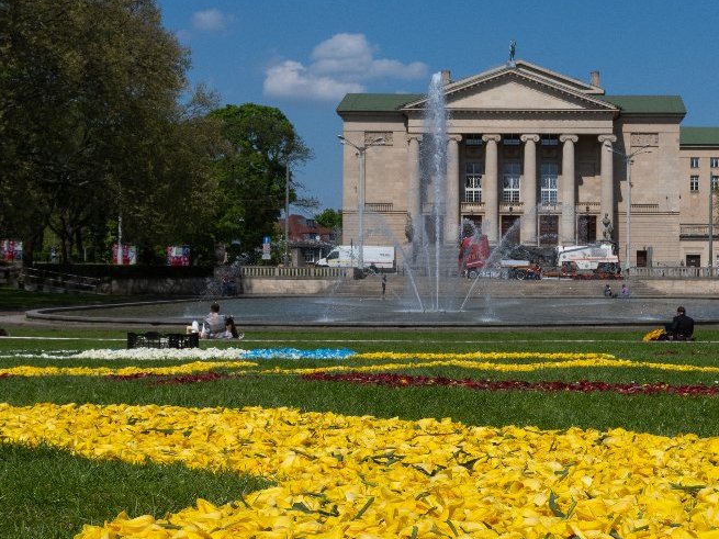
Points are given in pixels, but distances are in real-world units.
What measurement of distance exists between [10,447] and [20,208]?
3767 cm

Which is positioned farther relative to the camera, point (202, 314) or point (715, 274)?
point (715, 274)

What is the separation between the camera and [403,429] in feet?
26.6

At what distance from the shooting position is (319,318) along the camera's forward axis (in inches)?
1241

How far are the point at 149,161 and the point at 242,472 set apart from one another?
45.9 metres

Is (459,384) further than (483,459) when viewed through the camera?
Yes

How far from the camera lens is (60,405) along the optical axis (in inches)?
400

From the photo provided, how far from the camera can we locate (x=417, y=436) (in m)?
7.78

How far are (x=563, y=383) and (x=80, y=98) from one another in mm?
38941

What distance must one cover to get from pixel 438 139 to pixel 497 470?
206 ft

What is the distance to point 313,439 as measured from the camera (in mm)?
7743

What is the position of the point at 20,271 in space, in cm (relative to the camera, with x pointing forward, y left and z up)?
(5903, 1606, -16)

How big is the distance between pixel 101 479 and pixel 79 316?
2717 centimetres

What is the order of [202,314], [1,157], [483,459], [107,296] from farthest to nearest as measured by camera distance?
[107,296] > [1,157] > [202,314] > [483,459]

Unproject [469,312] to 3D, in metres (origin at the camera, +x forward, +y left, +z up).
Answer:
(34.05, -3.38, -1.32)

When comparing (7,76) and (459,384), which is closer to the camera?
(459,384)

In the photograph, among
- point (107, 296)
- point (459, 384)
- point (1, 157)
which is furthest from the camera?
point (107, 296)

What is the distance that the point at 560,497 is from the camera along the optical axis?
5.21 m

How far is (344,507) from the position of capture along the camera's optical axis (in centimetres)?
512

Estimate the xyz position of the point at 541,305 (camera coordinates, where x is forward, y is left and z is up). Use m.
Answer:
(38.73, -6.41, -1.28)

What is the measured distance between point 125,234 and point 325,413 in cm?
5448

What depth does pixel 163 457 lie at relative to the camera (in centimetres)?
730

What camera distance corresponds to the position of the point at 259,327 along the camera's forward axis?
2862 cm
